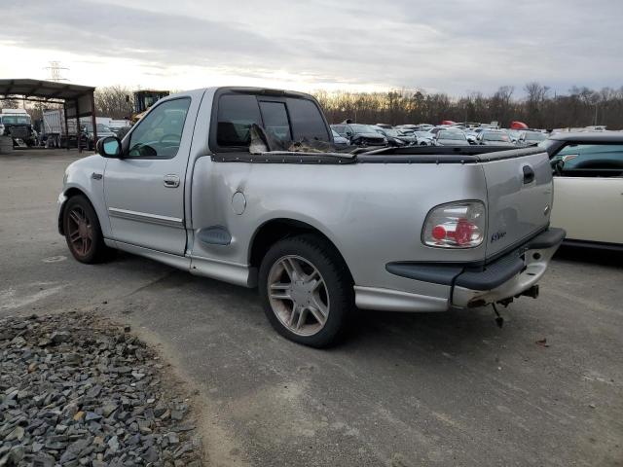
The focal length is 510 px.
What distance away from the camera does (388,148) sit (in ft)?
14.4

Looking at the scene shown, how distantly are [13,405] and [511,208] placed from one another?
3.24m

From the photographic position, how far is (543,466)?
2541mm

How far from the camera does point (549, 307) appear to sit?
4.80m

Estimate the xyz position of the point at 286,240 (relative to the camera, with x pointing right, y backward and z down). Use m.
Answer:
(-0.18, -3.78, 0.05)

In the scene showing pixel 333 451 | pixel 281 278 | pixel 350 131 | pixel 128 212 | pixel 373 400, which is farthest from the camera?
pixel 350 131

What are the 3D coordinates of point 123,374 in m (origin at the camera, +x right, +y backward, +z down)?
(-1.23, -3.33, 0.92)

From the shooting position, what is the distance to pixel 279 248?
3812mm

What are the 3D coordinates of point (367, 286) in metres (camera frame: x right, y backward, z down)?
(0.37, -3.35, 0.35)

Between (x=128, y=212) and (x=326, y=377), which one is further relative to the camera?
(x=128, y=212)

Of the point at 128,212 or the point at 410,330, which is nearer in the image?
the point at 410,330

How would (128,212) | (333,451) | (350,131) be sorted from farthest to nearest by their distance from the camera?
(350,131) > (128,212) > (333,451)

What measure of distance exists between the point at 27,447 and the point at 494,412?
8.33 feet

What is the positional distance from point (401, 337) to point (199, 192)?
2.05 metres

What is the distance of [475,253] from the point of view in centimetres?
303

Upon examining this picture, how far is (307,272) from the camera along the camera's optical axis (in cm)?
384

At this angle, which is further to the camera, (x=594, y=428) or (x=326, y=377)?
(x=326, y=377)

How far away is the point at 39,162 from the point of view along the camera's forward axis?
24.0 metres

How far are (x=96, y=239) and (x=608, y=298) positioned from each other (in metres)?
5.46

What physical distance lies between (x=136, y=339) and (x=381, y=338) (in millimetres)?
1893

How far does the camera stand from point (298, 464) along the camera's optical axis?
2553 millimetres

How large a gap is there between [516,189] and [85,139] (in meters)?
35.8

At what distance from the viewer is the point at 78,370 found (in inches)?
131
